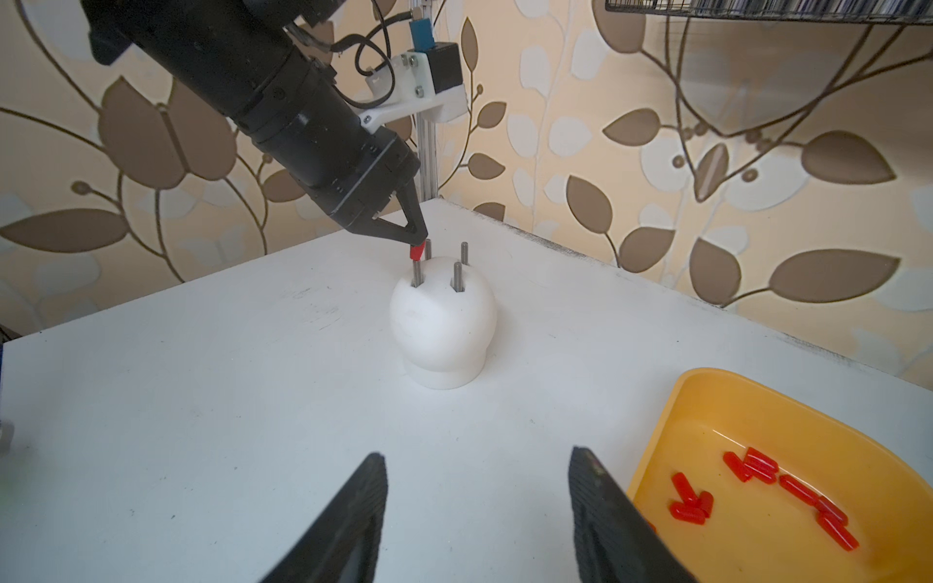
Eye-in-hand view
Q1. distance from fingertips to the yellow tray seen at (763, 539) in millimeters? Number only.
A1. 300

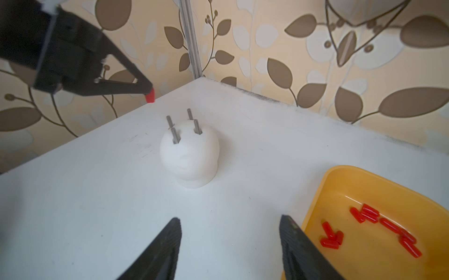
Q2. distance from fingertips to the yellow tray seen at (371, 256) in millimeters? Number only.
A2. 271

